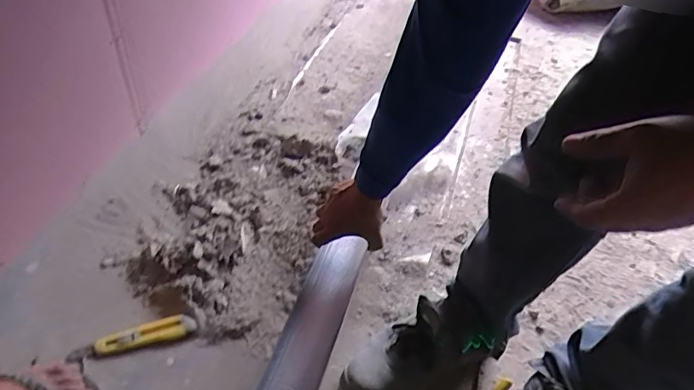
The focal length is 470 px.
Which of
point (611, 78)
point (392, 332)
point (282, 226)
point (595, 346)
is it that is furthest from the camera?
point (282, 226)

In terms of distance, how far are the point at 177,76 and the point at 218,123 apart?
0.240 metres

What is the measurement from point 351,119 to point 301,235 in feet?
1.359

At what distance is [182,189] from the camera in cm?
103.3

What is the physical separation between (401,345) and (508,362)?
0.197 metres

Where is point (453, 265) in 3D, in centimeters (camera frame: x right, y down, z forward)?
(21.7, 14.2, 96.1)

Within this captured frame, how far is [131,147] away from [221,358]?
0.564 metres

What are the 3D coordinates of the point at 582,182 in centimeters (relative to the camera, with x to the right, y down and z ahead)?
(22.3, -1.2, 45.0)

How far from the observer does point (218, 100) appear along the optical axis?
1262 millimetres

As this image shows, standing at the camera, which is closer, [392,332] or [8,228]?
[392,332]

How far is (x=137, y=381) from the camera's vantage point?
29.12 inches

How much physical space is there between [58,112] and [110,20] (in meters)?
0.250

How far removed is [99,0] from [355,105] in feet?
2.121

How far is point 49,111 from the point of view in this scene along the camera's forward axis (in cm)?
96.1

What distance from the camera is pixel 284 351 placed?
68.0 cm

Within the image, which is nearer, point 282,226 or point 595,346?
point 595,346

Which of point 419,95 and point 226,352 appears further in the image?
point 226,352

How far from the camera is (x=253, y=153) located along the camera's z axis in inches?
44.91

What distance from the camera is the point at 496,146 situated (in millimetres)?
1251

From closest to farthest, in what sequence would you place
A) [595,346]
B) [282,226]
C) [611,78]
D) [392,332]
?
[611,78], [595,346], [392,332], [282,226]

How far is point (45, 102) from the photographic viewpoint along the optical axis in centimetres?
92.8

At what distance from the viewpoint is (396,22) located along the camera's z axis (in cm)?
169.3

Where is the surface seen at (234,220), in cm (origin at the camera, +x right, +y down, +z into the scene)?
(-22.8, 5.2, 95.7)
